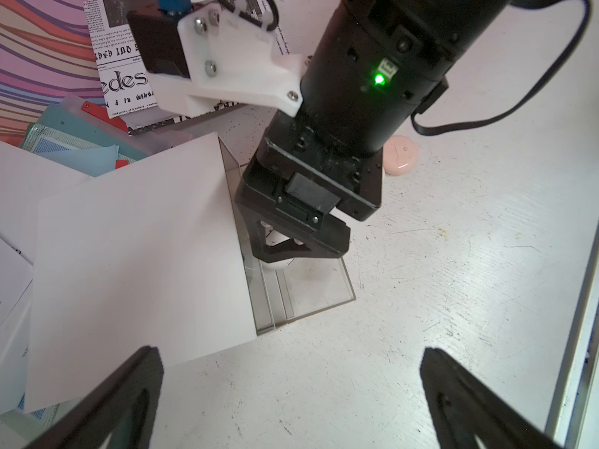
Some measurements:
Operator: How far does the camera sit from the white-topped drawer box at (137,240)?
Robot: The depth is 195 millimetres.
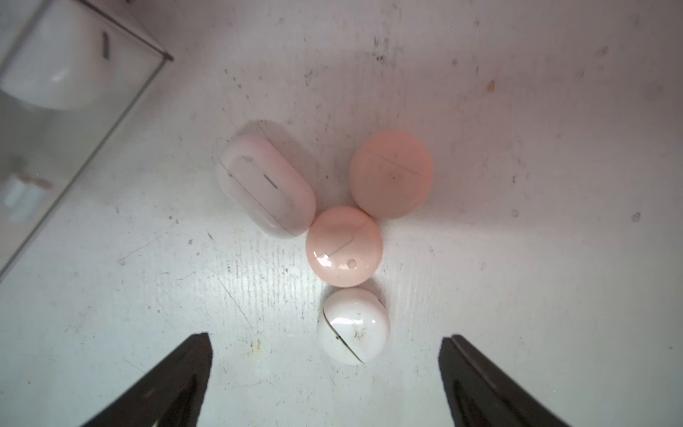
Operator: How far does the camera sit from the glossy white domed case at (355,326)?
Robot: The depth is 155 millimetres.
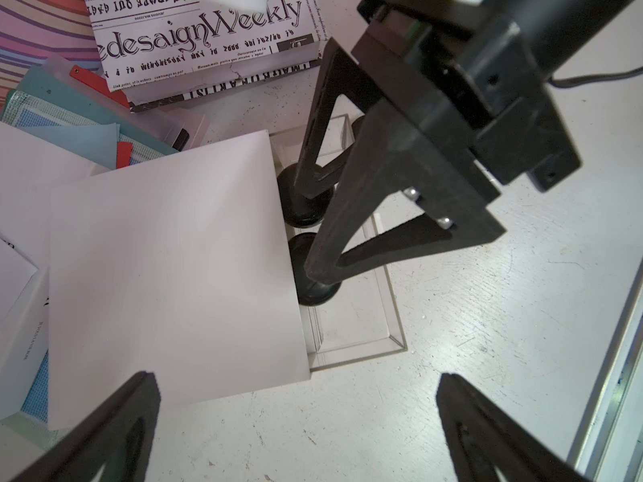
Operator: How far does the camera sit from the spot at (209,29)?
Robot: The depth is 298 millimetres.
